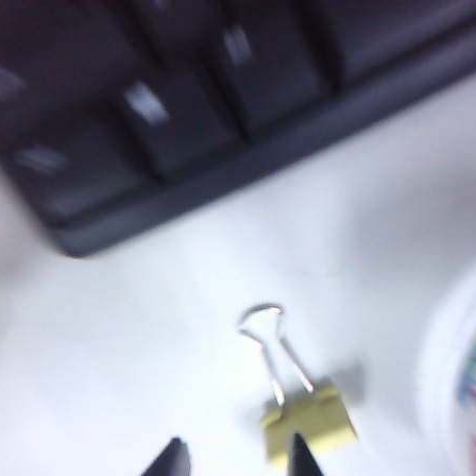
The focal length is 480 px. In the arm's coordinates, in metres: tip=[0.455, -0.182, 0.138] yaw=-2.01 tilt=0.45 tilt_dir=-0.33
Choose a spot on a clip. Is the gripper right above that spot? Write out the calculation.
Clip: pixel (305, 420)
Where the gripper would land: (265, 369)
Error right in the image ≈ 0.013 m
Error up in the image ≈ -0.014 m
Image right, in the arm's axes = (cos(yaw), sin(yaw)) = (cos(-2.01), sin(-2.01)) = (-0.425, -0.905)
Image up, in the arm's axes = (-sin(yaw), cos(yaw)) = (0.905, -0.425)
Move = error right × image right + error up × image up = 0.013 × (-0.425, -0.905) + (-0.014) × (0.905, -0.425) = (-0.018, -0.006) m
Target = tip + move = (0.455, -0.182) + (-0.018, -0.006) = (0.437, -0.188) m
Length of the move = √((-0.018)² + (-0.006)²) = 0.019 m
Lined up (within 0.02 m)? 0.019 < 0.02, so yes
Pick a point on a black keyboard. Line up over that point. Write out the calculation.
Black keyboard: pixel (203, 96)
Where the gripper would land: (265, 369)
Error right in the image ≈ -0.012 m
Error up in the image ≈ 0.073 m
Image right, in the arm's axes = (cos(yaw), sin(yaw)) = (cos(-2.01), sin(-2.01)) = (-0.425, -0.905)
Image up, in the arm's axes = (-sin(yaw), cos(yaw)) = (0.905, -0.425)
Move = error right × image right + error up × image up = -0.012 × (-0.425, -0.905) + 0.073 × (0.905, -0.425) = (0.071, -0.020) m
Target = tip + move = (0.455, -0.182) + (0.071, -0.020) = (0.526, -0.202) m
Length of the move = √(0.071² + (-0.020)²) = 0.074 m
Already lined up (within 0.02 m)? 0.074 ≥ 0.02, so no
